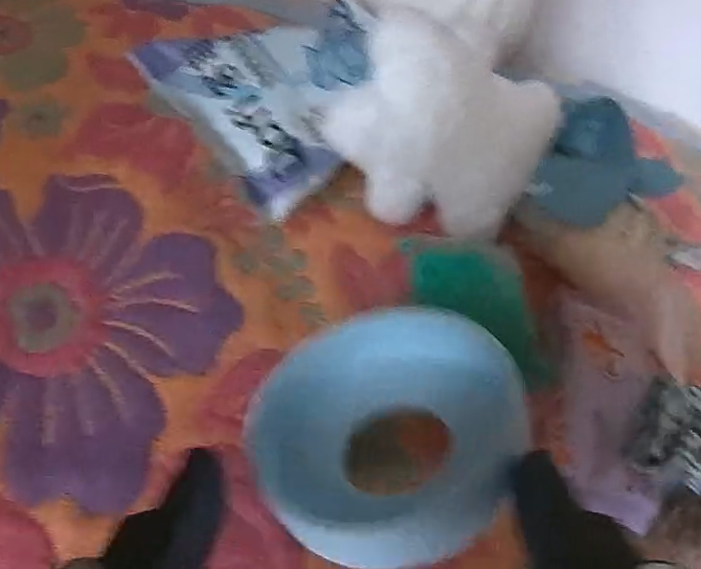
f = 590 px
Question: Give me the depth of the surface at (664, 423). Report lengths in inches.
Answer: About 6.0 inches.

Question: Please tell me the depth of the surface at (192, 180) as seen from the camera. Report lengths in inches.
Answer: I'd say 8.2 inches.

Question: what's the real distance the surface at (664, 423) to the surface at (63, 86)
Report lengths in inches.
Answer: It's about 10.1 inches.

Question: Based on this photo, what's the distance between the surface at (192, 180) and the surface at (313, 259)? Report lengths in inches.
Answer: Roughly 2.1 inches.

Question: I'd like the distance from the camera to the surface at (63, 86). Report lengths in inches.
Answer: Depth: 8.6 inches.

Question: Distance of the surface at (657, 184) from the lens? Report lengths in inches.
Answer: Somewhere near 9.8 inches.

Question: Say how far the surface at (148, 225) is from the surface at (657, 184). Report lengths in inches.
Answer: 8.8 inches or so.

